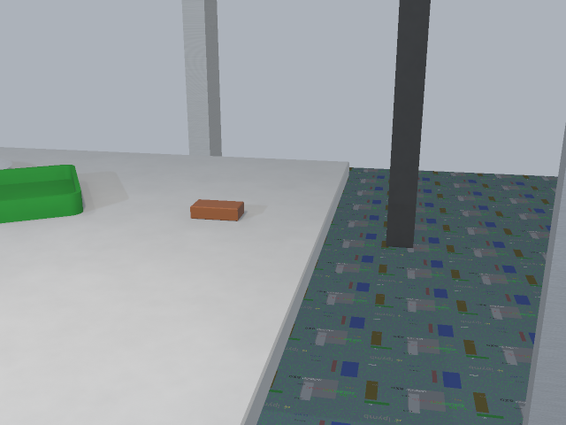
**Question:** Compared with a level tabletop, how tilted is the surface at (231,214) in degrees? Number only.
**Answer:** 90

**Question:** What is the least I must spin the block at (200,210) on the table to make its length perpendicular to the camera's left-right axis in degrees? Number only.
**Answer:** 80

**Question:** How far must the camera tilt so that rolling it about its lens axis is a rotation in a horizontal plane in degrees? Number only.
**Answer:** 72

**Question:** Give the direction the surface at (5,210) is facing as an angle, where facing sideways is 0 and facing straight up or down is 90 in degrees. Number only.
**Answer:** 0

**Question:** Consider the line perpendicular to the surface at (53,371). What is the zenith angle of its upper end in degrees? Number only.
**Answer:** 0

